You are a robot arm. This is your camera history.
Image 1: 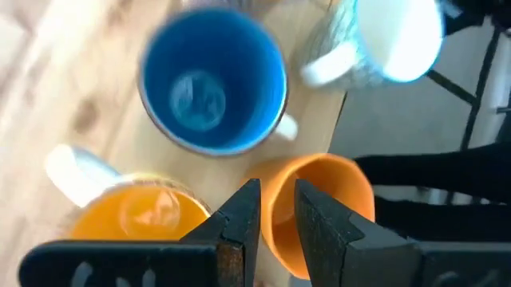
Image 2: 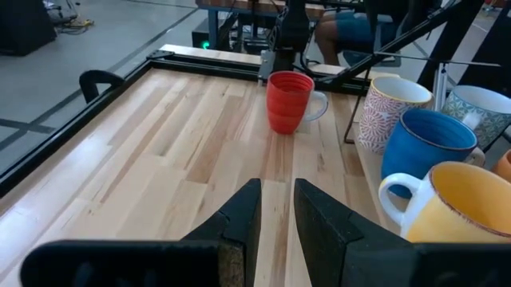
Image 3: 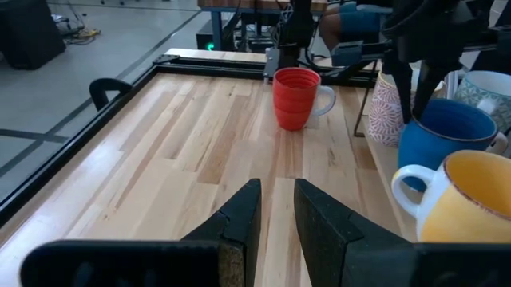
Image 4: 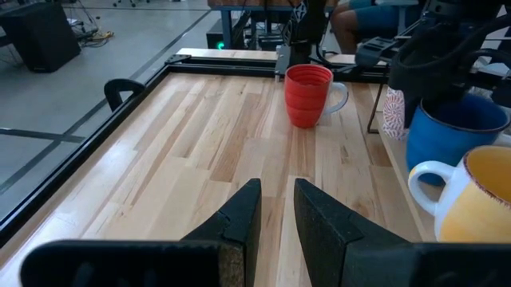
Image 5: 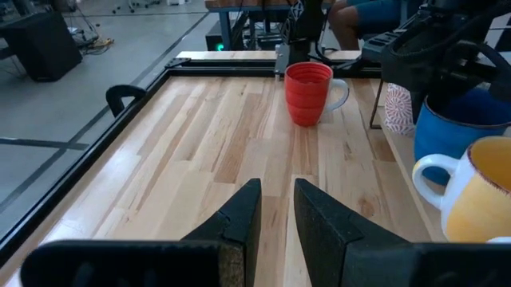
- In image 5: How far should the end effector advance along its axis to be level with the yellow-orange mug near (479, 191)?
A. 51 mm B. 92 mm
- B
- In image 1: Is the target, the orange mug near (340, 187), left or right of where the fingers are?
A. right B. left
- A
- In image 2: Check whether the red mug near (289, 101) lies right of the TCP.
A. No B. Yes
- B
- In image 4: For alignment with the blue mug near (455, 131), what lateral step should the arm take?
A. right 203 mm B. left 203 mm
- A
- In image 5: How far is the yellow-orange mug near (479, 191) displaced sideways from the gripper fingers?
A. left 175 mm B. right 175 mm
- B
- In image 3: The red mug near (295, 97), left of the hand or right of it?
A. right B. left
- A
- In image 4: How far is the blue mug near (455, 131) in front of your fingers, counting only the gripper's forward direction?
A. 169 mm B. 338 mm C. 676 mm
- A
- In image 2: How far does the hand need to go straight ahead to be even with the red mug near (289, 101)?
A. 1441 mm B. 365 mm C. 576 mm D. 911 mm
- B
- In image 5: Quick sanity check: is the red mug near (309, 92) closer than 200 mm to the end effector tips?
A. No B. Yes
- A
